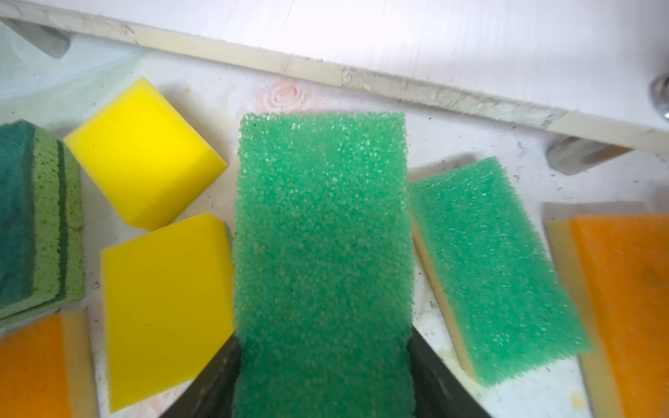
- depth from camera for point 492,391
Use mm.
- 142 mm.
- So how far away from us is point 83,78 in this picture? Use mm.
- 218 mm.
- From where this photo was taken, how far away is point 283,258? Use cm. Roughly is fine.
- 8 cm.
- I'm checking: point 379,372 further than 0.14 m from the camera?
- No.
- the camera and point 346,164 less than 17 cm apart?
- Yes.
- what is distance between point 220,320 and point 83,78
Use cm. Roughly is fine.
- 25 cm.
